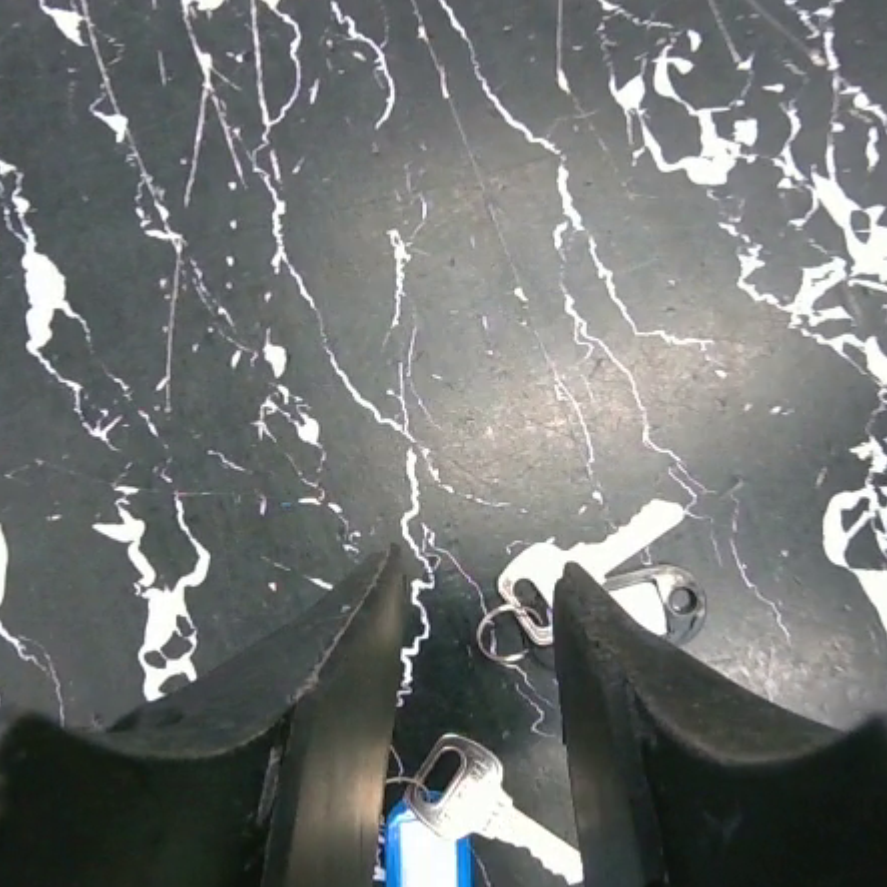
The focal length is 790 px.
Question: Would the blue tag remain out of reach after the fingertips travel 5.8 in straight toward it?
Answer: no

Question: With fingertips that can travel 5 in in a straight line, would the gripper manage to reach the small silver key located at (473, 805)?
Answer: yes

